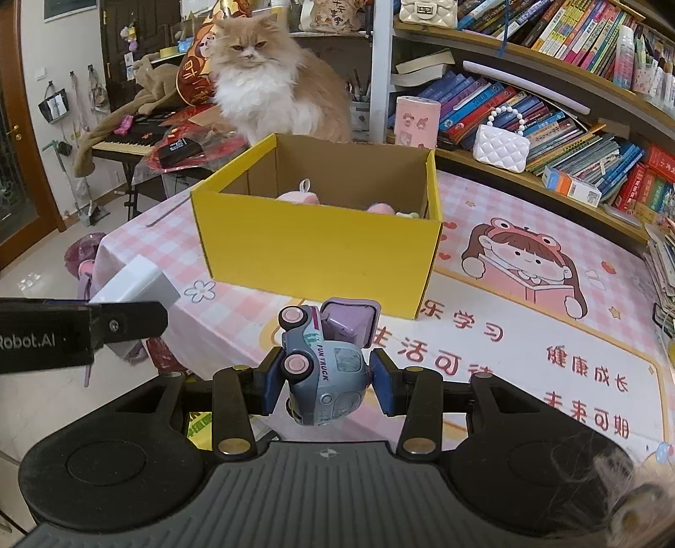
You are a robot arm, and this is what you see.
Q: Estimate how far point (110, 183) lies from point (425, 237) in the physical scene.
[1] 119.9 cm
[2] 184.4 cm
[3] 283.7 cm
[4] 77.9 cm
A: [3]
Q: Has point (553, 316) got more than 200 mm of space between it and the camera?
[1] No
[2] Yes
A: [2]
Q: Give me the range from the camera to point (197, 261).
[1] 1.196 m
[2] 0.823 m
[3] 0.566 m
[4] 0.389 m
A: [4]
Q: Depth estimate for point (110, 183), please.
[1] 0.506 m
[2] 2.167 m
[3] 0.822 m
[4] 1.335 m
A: [2]
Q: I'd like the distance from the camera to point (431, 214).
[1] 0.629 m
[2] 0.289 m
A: [2]
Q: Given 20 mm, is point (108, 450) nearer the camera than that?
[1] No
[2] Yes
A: [1]
